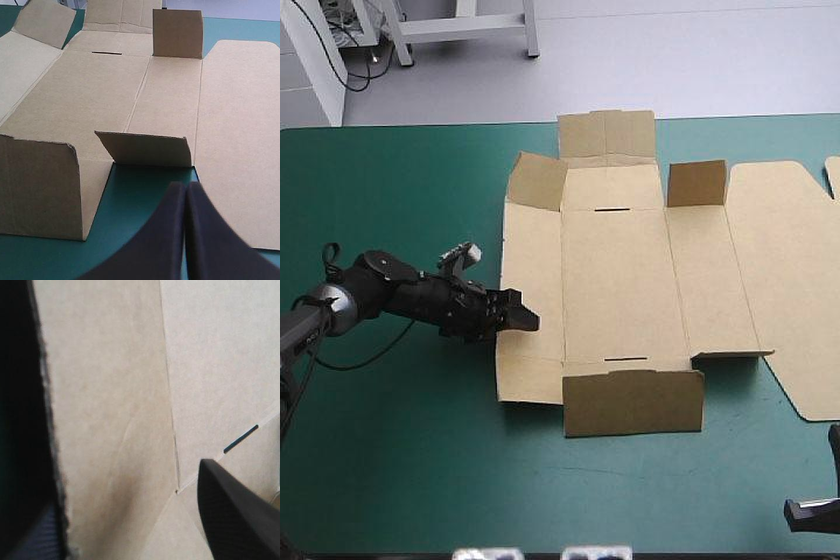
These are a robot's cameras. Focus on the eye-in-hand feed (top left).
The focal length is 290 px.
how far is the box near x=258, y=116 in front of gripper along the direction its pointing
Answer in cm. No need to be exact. Approximately 30 centimeters.
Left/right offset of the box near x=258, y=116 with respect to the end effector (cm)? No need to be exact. 11 centimeters to the right.
